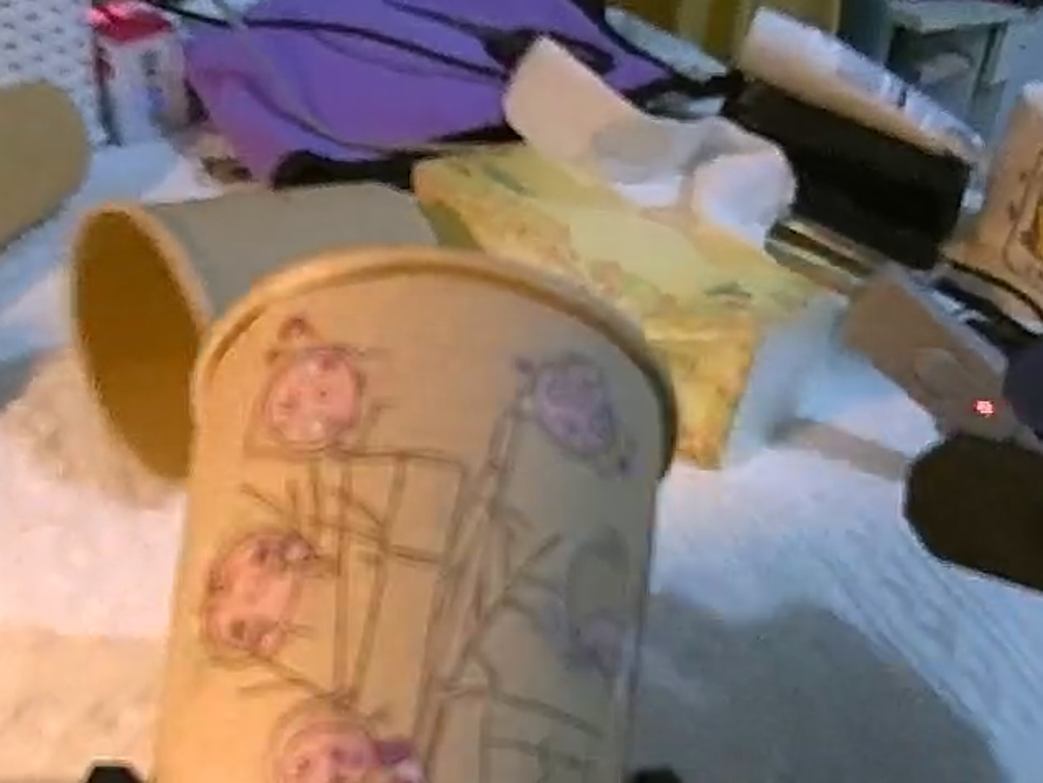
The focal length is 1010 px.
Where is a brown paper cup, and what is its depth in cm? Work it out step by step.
Position in the image: (431, 453)
Edge pixels: (175, 604), (635, 659)
Size in pixels = sqrt((635 - 175)^2 + (659 - 604)^2) = 463 px
True size: about 5.3 cm
Distance = focal length * true size / size in pixels = 1010 * 5.3 / 463 = 11.6 cm
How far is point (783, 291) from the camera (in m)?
0.25
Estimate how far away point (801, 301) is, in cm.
24.9
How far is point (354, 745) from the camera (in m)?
0.10
